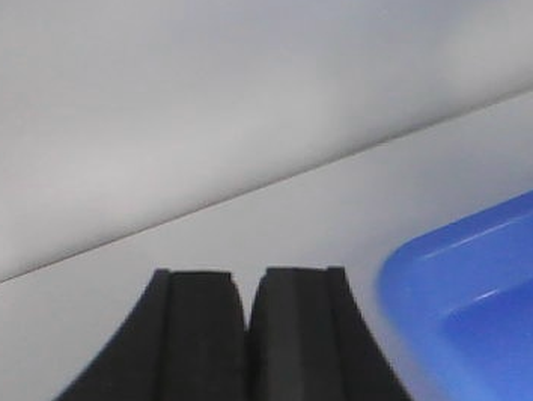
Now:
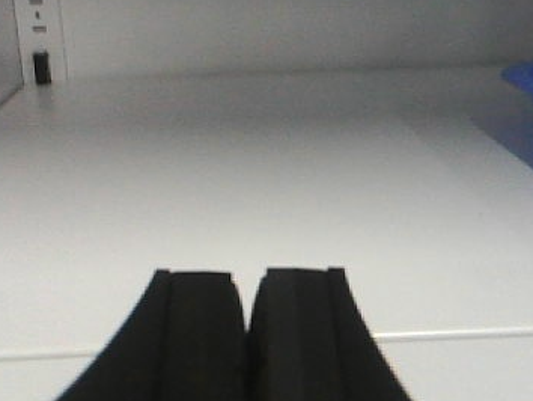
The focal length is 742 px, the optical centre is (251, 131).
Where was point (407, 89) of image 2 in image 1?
[267, 244]
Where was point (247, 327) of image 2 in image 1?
on the gripper
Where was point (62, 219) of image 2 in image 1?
out of view
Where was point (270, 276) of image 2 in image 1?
on the gripper
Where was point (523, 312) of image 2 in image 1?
out of view
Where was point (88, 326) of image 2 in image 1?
out of view
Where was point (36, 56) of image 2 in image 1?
out of view
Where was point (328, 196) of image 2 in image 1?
out of view
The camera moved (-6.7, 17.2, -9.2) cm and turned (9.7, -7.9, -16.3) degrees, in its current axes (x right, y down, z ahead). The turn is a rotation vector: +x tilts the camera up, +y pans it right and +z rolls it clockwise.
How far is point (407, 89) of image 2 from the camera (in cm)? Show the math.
In image 1: (267, 244)
Lens distortion: small
With the camera's turn undone = (267, 244) rotated by (-9.7, 7.9, 16.3) degrees = (319, 392)
Parallax in y = 392 − 89 = 303 px
Pixels from centre = 392 − 131 = 261 px
Depth = (focal length × move down − pixels from centre × move ahead) / parallax = (742 × 17.2 − 261 × (-9.2)) / 303 = (12762.4 − (-2401.2)) / 303 = 15163.6 / 303 = 50.0 cm
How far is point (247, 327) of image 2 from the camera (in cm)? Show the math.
In image 1: it moves with the camera, so can't triangulate
Depth ≈ 10.3 cm
